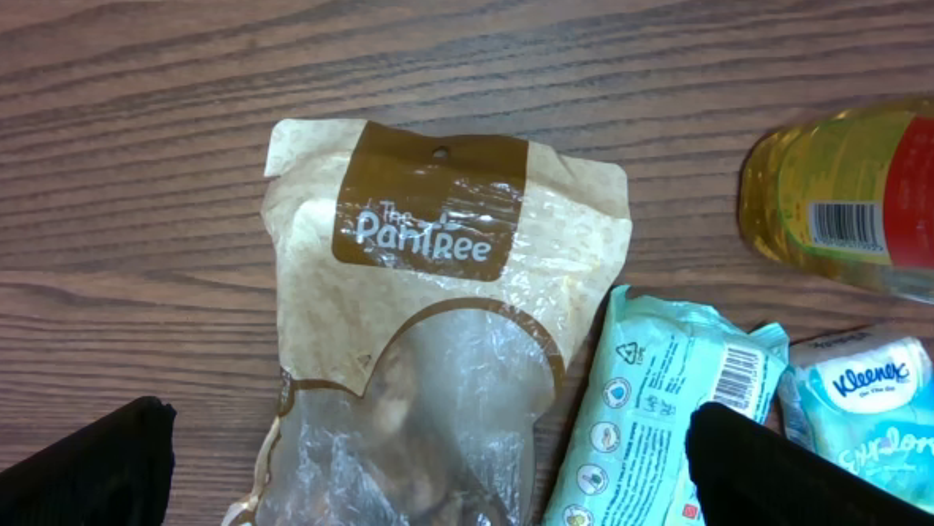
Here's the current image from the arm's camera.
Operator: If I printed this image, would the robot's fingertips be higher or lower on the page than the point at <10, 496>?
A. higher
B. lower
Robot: A. higher
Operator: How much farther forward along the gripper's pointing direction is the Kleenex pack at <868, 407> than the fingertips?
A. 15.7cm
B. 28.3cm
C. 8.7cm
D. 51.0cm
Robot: C. 8.7cm
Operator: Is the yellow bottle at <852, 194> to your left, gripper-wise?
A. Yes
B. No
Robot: B. No
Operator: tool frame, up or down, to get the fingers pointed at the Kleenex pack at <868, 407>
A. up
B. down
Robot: B. down
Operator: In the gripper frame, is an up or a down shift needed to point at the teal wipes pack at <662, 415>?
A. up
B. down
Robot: B. down
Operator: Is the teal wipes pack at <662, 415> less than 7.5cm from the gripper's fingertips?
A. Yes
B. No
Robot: B. No
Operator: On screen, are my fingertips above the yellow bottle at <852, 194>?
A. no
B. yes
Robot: A. no
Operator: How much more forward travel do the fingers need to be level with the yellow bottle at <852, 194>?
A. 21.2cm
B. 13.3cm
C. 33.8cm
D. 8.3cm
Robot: D. 8.3cm
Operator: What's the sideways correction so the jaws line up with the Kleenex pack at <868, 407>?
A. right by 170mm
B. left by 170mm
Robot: A. right by 170mm
